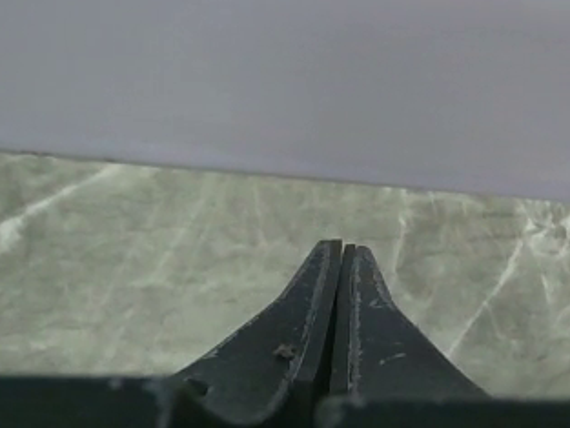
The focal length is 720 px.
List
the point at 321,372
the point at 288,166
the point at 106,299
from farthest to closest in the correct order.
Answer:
1. the point at 288,166
2. the point at 106,299
3. the point at 321,372

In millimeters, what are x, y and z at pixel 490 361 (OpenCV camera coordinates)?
(110, 79, 375)

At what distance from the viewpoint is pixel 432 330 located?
1.242 feet

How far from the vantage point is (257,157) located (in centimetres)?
39.7

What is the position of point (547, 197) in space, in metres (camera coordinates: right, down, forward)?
(0.156, -0.010, 0.409)

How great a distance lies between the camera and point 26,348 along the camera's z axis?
36.7cm

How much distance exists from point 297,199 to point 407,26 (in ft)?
0.47

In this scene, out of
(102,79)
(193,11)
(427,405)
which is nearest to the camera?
(427,405)

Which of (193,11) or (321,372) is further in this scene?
(193,11)

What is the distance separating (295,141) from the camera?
37.7 centimetres

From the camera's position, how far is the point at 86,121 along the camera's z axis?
0.37 metres

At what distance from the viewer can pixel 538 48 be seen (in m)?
0.28

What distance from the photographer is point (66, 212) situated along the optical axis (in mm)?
389

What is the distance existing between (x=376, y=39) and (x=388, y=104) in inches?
2.10

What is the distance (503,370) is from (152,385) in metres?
0.37

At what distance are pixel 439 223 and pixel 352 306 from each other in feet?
0.99

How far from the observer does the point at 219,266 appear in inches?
15.14

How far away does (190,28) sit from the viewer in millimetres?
291

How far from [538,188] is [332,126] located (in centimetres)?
13.4

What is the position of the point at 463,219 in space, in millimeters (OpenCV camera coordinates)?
(102, 3, 401)

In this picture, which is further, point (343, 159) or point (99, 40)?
point (343, 159)

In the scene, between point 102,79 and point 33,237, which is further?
point 33,237
